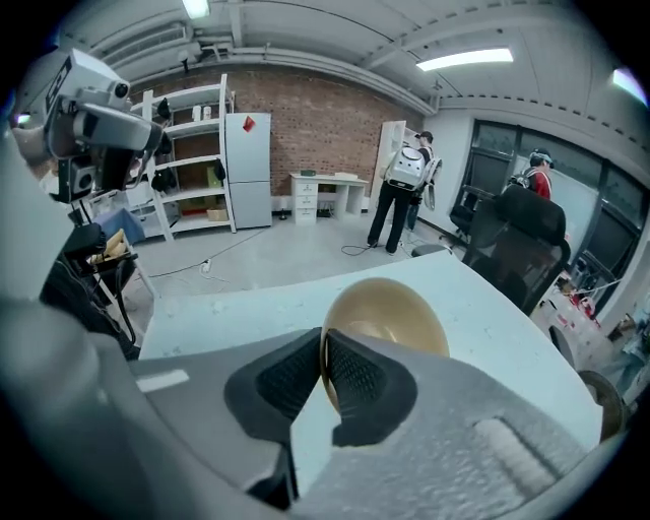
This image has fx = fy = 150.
Which is at a greater distance from the camera, the spot at [249, 265] or the table at [234, 304]?
spot at [249, 265]

If I'm looking through this camera, how far away is the spot at [267, 165], in m?
1.71

Which is the more faraway one, the spot at [452, 335] or the spot at [217, 203]?
spot at [217, 203]

What is the depth value of the spot at [319, 114], in m?
1.98

Which is the more faraway one, the spot at [453, 225] or the spot at [421, 289]?
spot at [453, 225]

Measure the table at [234, 304] to the spot at [217, 203], straight line. Measure in m.
2.53

How much is the distance from the spot at [421, 289] to the spot at [452, 335], in m?
0.10

